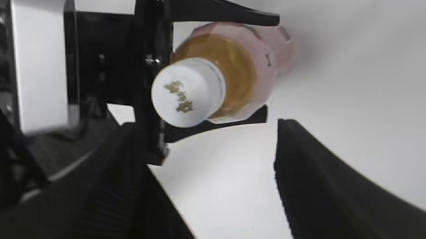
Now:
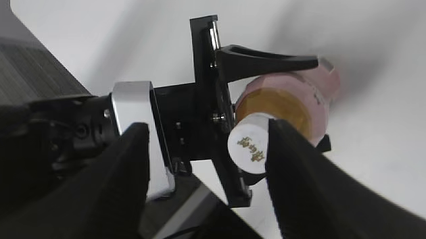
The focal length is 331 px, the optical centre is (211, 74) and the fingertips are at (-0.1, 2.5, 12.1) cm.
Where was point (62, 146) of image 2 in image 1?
out of view
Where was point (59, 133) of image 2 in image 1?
out of view
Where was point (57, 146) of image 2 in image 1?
out of view
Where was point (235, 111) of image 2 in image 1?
[175, 55]
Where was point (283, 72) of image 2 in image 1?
[239, 23]
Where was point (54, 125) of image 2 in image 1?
out of view
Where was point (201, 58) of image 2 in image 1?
out of view
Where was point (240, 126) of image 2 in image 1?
[172, 68]
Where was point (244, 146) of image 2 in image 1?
[172, 91]
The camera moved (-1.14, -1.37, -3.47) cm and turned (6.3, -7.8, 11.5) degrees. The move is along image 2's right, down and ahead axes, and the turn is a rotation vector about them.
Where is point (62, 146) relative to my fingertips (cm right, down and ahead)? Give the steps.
Same point in image 1: out of view, so can't triangulate
Depth ≈ 27.0 cm
Right of the camera = (x - centre x) * depth / focal length = (62 - 211) * 27.0 / 331 = -12.2 cm
Down from the camera = (y - centre y) * depth / focal length = (146 - 74) * 27.0 / 331 = 5.9 cm
Offset = (right, down, depth) - fingertips = (-12.2, 5.9, 27.0) - (-0.1, 2.5, 12.1) = (-12.1, 3.4, 14.9) cm
Between the fingers? no
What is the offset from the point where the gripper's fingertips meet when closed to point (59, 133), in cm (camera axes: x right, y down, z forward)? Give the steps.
Same point in image 1: out of view, so can't triangulate
Depth ≈ 27.1 cm
Right of the camera = (x - centre x) * depth / focal length = (59 - 211) * 27.1 / 331 = -12.4 cm
Down from the camera = (y - centre y) * depth / focal length = (133 - 74) * 27.1 / 331 = 4.8 cm
Offset = (right, down, depth) - fingertips = (-12.4, 4.8, 27.1) - (-0.1, 2.5, 12.1) = (-12.3, 2.3, 15.0) cm
Between the fingers? no
